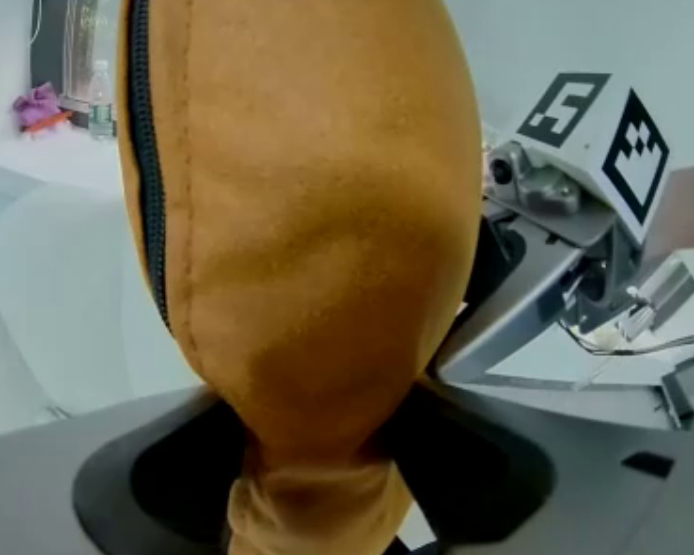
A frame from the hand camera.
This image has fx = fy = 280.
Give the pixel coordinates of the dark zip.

x=149, y=123

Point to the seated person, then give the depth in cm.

seated person not found

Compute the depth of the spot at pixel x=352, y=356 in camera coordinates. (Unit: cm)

7.2

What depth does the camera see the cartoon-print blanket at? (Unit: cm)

no cartoon-print blanket visible

